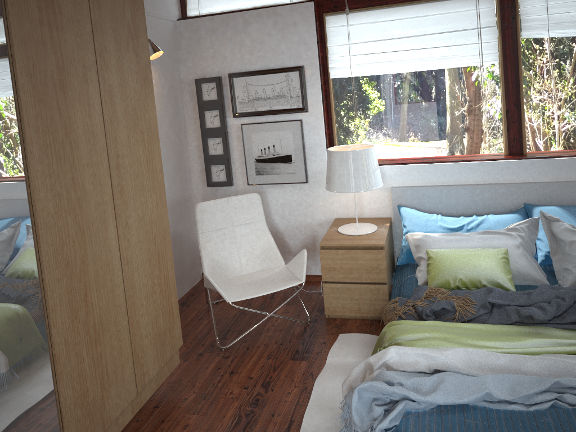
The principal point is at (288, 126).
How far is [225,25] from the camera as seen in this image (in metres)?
3.92

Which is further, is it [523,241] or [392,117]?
[392,117]

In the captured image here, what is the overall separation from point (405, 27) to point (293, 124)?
1.12 meters

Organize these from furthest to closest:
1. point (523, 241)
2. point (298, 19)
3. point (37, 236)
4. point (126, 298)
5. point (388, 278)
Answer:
point (298, 19), point (388, 278), point (523, 241), point (126, 298), point (37, 236)

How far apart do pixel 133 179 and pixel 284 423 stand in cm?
135

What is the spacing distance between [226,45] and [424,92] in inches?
62.8

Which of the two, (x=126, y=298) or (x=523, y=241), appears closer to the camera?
(x=126, y=298)

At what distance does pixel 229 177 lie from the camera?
401 cm

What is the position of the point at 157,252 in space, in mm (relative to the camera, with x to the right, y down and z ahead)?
(-661, 637, 2482)

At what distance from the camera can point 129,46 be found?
237cm

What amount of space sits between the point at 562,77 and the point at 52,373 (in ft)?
11.3

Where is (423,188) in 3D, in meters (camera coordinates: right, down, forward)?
(0.99, 0.45, 3.60)

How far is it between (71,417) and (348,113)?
268 centimetres

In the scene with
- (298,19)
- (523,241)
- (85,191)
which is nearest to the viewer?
(85,191)

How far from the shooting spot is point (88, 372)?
195 centimetres

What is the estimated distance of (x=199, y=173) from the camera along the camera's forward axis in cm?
412

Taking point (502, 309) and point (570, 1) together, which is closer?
point (502, 309)

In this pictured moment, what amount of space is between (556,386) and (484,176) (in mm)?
1836

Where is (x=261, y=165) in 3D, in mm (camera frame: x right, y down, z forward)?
(-214, 310, 3929)

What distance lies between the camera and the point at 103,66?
217 centimetres

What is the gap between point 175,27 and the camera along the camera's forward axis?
4.05m

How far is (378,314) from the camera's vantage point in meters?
3.17

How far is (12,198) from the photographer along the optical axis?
1.68 metres
